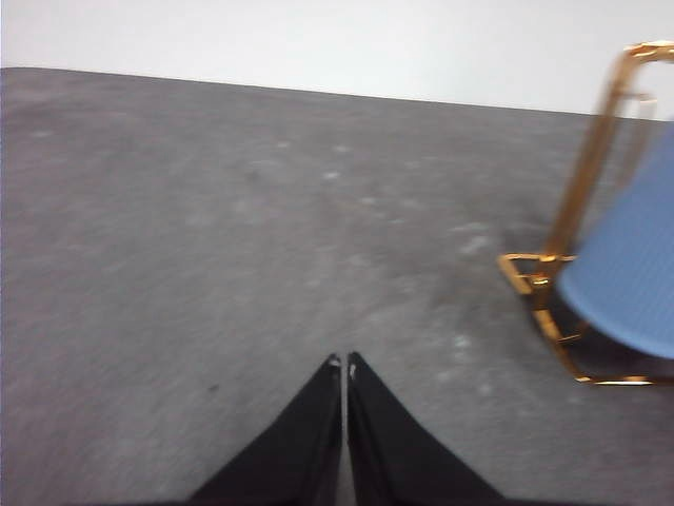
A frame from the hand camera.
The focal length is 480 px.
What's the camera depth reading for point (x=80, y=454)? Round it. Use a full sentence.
In camera coordinates, point (x=80, y=454) has a depth of 21 cm.
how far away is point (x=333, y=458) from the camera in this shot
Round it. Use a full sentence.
In camera coordinates, point (x=333, y=458) has a depth of 10 cm.
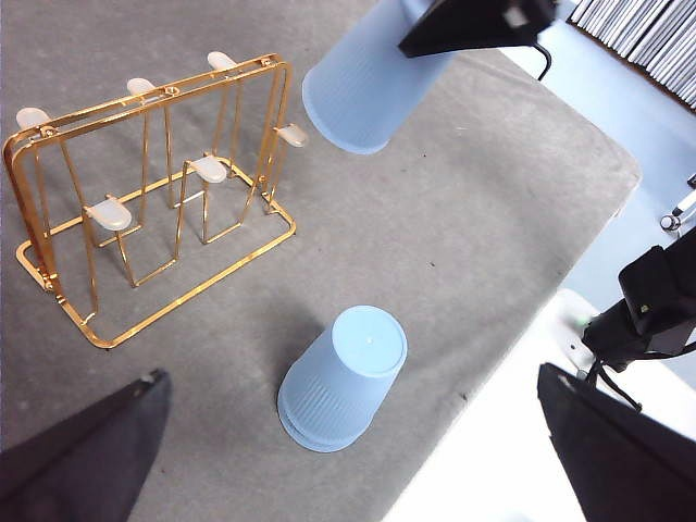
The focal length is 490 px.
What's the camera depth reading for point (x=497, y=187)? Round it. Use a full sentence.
In camera coordinates, point (x=497, y=187) has a depth of 71 cm.
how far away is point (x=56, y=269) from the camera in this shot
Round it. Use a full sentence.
In camera coordinates, point (x=56, y=269) has a depth of 44 cm.
